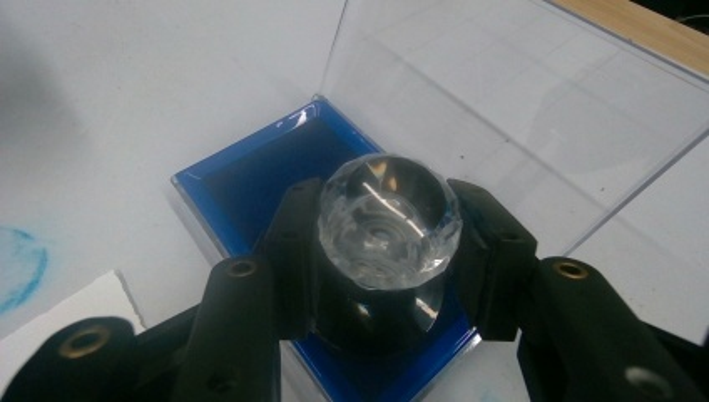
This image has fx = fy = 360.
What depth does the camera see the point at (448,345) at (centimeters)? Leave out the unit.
13

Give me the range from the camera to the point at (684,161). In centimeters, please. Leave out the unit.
20

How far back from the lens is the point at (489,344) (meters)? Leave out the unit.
0.14

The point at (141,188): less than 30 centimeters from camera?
Yes.

